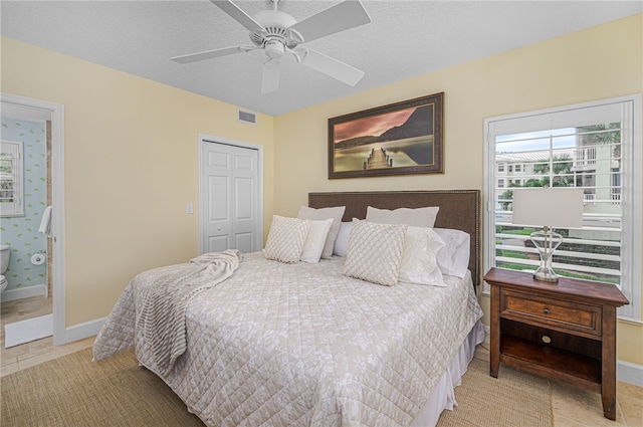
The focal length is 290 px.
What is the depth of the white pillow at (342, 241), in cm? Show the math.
Edge pixels: (346, 222), (338, 256)
Physical span: about 36.1 cm
Apparent span = sqrt((346 - 338)^2 + (256 - 222)^2) = 35 px
Depth = focal length * physical span / apparent span = 290 * 36.1 / 35 = 299.1 cm
